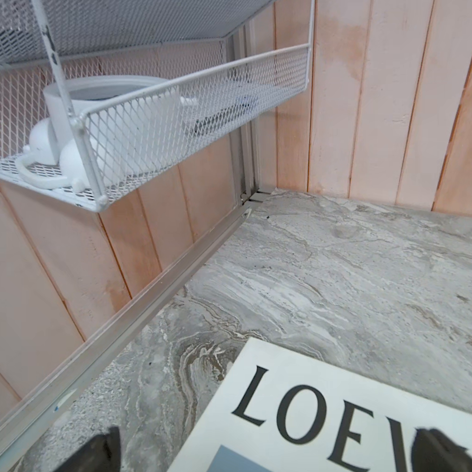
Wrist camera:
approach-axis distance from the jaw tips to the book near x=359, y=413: 5.2 centimeters.
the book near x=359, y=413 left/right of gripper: Right.
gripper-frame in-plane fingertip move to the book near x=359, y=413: 4.9 centimeters to the right / 5.3 centimeters down.
